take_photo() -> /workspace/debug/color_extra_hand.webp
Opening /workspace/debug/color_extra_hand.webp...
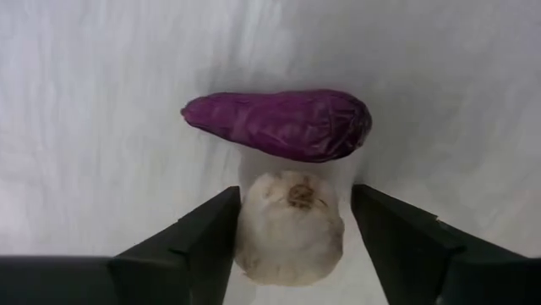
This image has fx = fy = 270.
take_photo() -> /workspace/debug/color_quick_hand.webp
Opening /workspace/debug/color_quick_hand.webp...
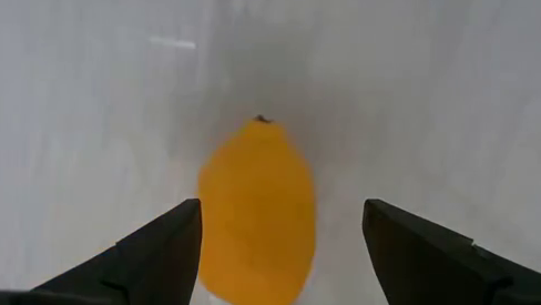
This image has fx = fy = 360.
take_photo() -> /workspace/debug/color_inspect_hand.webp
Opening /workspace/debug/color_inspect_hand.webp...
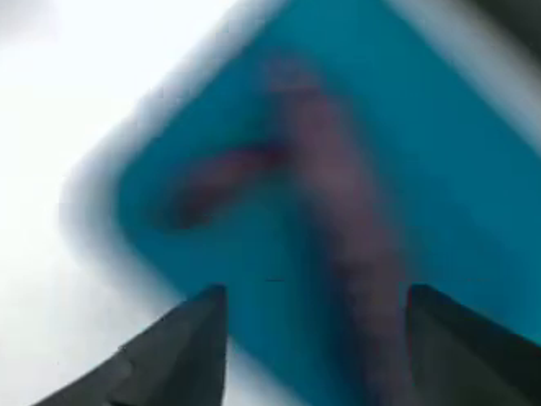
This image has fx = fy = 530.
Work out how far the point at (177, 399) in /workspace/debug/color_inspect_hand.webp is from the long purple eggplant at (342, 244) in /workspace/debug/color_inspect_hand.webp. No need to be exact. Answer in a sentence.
It's about 165 mm.
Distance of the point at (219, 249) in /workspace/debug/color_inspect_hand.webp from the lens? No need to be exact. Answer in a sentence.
I'd say 227 mm.
